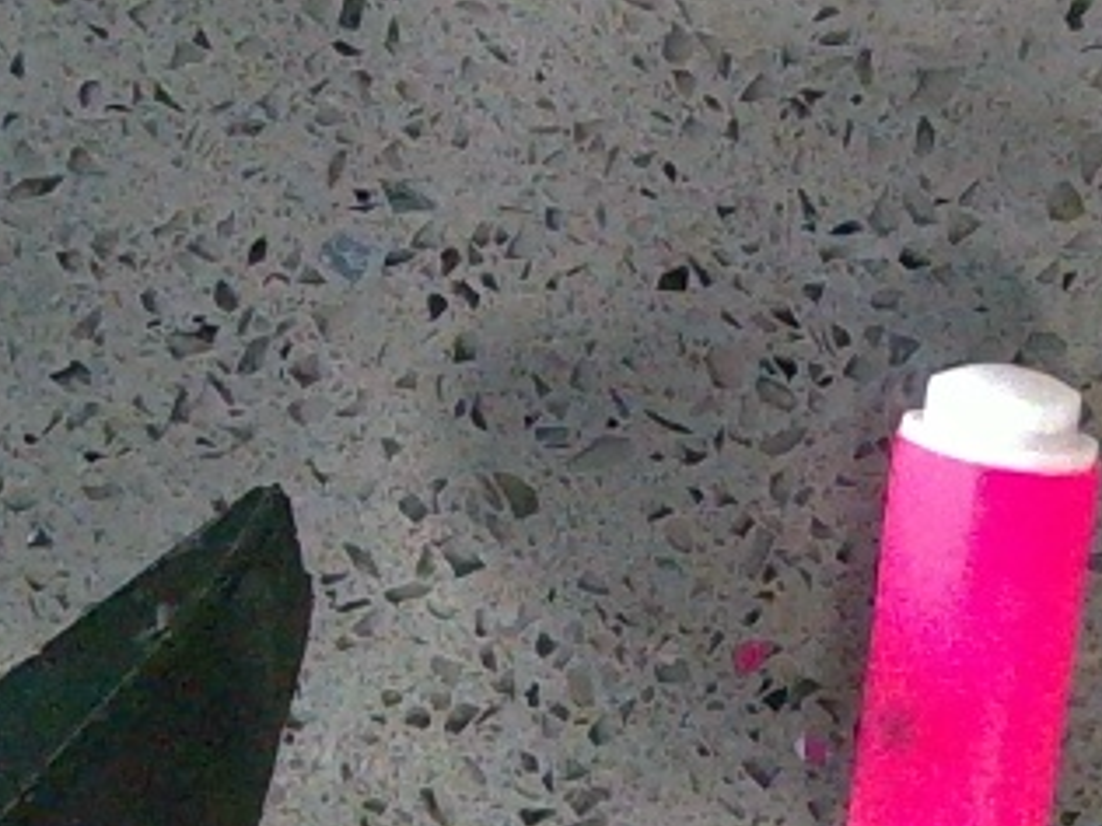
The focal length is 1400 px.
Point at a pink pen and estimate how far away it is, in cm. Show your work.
Location: (995, 467)
Endpoints: (865, 699), (1063, 723)
Apparent span = sqrt((1063 - 865)^2 + (723 - 699)^2) = 199 px
Actual span ≈ 1.5 cm
Depth = focal length * actual span / apparent span = 1400 * 1.5 / 199 = 10.6 cm
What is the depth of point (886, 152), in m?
0.11
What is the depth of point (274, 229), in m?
0.12
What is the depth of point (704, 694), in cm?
11.4
